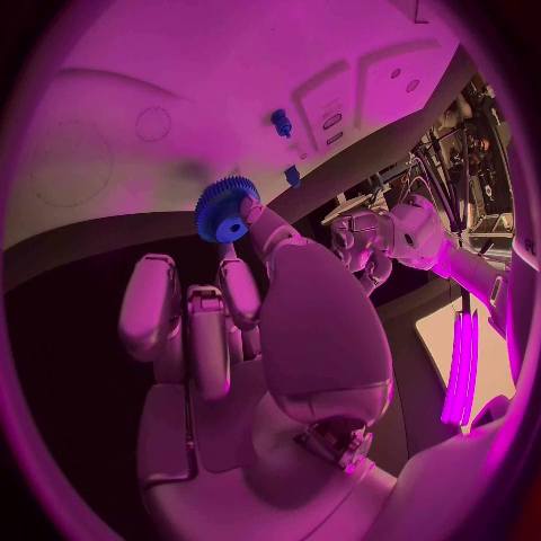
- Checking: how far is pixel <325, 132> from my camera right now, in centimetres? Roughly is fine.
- Its depth is about 14 cm.
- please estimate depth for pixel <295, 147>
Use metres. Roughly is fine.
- 0.16 m, roughly.
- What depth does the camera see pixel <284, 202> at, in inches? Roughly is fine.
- 14 in, roughly.
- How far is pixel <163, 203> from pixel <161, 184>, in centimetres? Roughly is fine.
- Best guess: 3 cm.
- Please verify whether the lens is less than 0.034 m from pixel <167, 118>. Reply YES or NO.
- NO.
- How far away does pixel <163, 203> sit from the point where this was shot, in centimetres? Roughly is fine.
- I'd estimate 14 cm.
